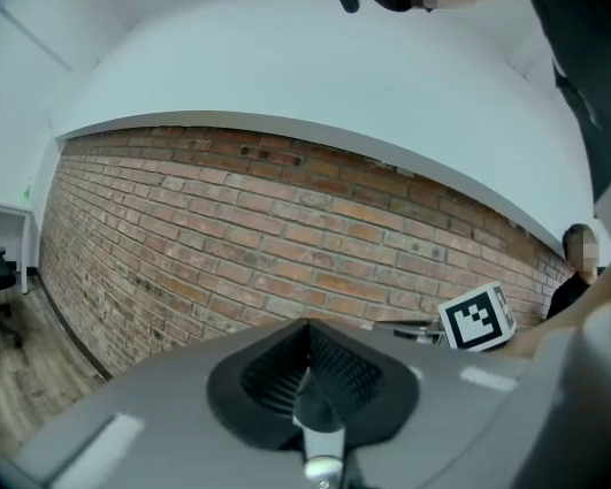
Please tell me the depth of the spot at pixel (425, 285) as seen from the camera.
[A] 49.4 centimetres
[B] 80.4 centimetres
A

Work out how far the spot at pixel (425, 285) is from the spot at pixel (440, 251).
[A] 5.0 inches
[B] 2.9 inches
A

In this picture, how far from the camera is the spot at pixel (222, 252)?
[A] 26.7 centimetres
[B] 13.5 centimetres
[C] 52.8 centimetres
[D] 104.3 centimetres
C

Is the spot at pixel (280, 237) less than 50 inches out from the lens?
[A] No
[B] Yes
B

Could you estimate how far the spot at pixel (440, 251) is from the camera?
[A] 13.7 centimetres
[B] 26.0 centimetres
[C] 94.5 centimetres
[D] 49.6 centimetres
D

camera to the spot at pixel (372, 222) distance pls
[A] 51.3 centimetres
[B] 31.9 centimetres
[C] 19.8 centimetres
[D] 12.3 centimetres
A

